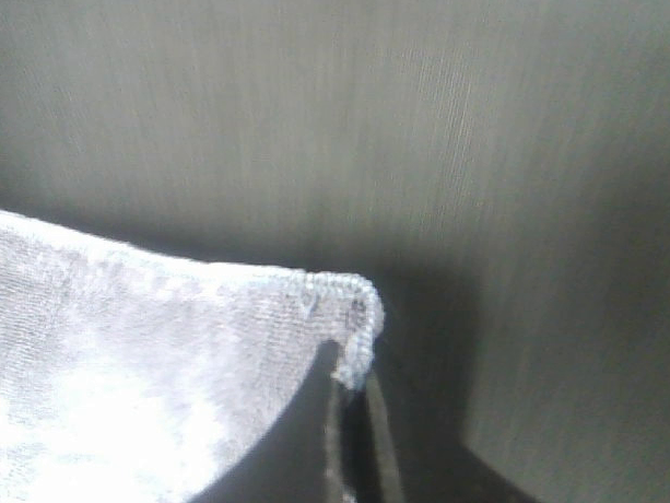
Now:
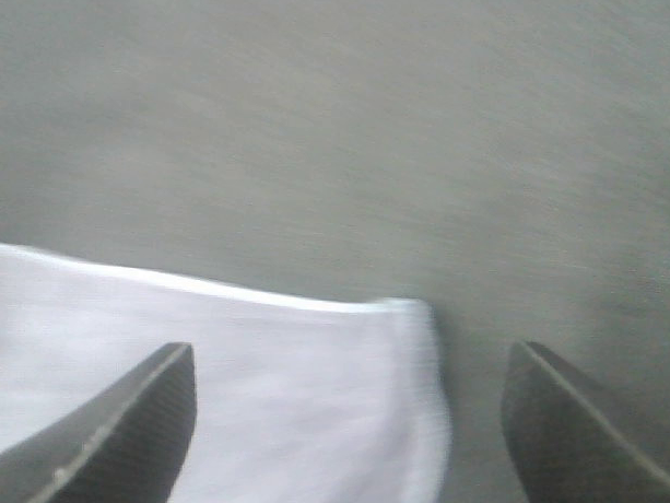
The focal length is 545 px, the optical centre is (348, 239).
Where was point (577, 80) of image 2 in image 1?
out of view
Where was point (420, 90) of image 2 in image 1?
out of view
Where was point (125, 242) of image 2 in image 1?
out of view
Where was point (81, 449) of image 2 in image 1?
on the gripper
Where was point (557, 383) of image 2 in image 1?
on the gripper
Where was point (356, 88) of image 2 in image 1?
out of view
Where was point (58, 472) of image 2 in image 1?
on the gripper
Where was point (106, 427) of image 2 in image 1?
on the gripper
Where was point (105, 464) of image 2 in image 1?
on the gripper
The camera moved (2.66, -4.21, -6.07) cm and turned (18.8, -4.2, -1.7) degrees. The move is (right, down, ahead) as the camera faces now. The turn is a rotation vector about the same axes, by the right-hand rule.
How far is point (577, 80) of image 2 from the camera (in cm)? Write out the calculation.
Same point in image 1: out of view, so can't triangulate
Depth ≈ 29.1 cm
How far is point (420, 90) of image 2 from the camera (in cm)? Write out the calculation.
Same point in image 1: out of view, so can't triangulate
Depth ≈ 31.3 cm
